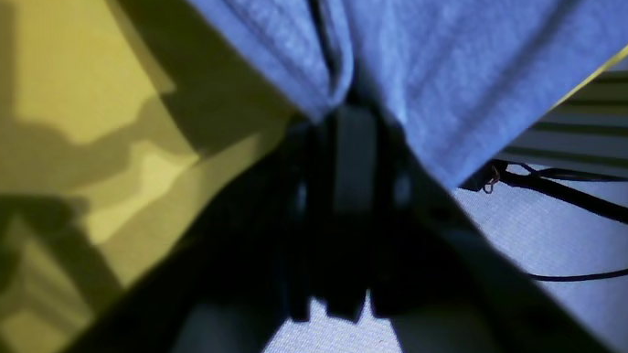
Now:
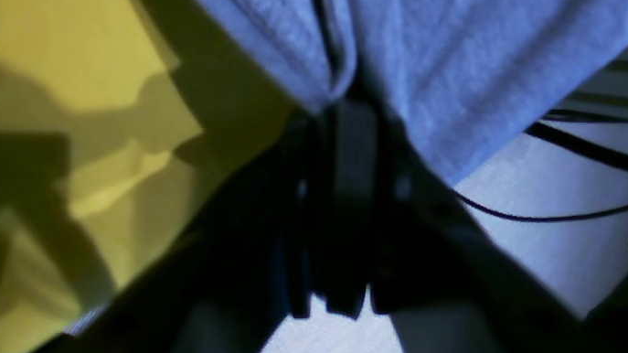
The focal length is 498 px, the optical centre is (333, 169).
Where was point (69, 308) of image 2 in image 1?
out of view
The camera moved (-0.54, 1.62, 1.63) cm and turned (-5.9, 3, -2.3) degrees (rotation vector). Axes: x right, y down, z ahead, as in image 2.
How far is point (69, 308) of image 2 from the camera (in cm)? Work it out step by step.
Match in image 1: out of view, so can't triangulate
Estimated depth: about 14.7 cm
